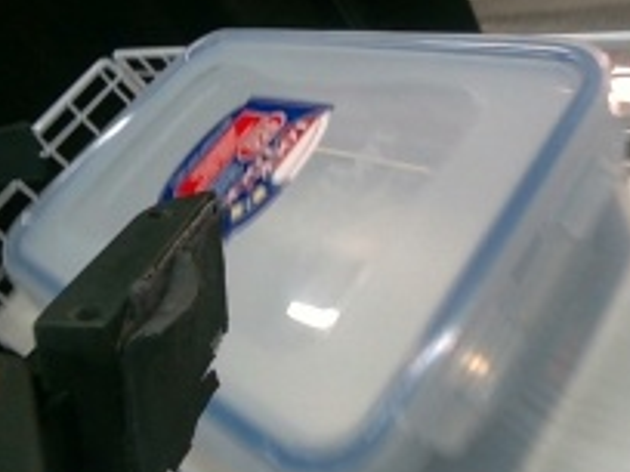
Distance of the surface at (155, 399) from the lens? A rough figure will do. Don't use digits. eighty millimetres
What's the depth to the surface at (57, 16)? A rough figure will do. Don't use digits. one thousand two hundred twenty-six millimetres
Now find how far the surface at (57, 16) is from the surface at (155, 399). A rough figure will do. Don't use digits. one thousand two hundred ninety-four millimetres
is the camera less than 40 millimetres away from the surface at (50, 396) no
